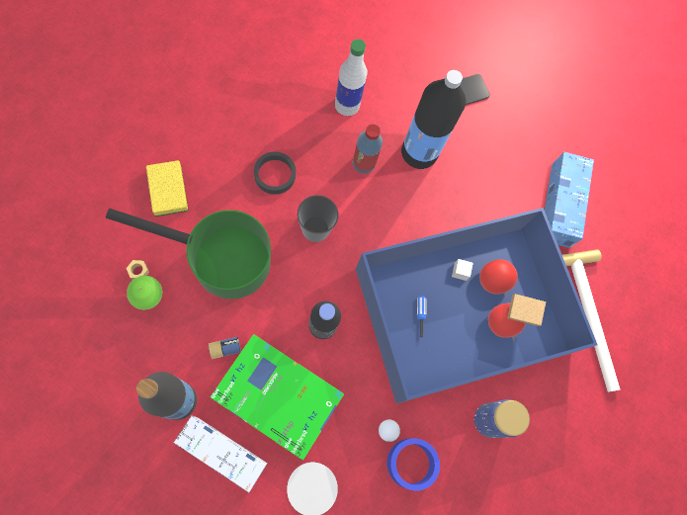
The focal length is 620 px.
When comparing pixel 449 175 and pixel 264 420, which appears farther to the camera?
pixel 449 175

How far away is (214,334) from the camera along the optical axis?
1292 mm

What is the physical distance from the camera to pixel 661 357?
1.367m

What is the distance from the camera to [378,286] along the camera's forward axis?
1.351 metres

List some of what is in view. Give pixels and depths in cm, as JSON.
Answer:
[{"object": "nut", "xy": [133, 266], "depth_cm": 130.7}, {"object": "cup", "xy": [317, 217], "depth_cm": 138.3}, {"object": "pot", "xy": [218, 250], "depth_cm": 134.1}, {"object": "bottle", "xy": [324, 319], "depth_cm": 118.4}]

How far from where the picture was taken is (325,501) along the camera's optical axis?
1214 millimetres

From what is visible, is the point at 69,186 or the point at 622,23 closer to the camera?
the point at 69,186

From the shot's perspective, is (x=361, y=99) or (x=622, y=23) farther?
(x=622, y=23)

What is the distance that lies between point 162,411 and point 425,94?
772 millimetres

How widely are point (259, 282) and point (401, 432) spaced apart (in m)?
0.425

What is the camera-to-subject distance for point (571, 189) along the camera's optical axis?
139.0 cm

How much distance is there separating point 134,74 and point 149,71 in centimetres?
3.5

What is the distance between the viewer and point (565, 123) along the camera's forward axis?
1.516 metres

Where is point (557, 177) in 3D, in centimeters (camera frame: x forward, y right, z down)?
(141.6, 48.4, -18.2)

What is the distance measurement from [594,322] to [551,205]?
27.5 cm

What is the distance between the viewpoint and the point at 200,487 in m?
1.204

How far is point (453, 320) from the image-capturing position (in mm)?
1344

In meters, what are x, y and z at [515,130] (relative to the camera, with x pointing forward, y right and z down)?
(1.497, 0.413, -0.304)
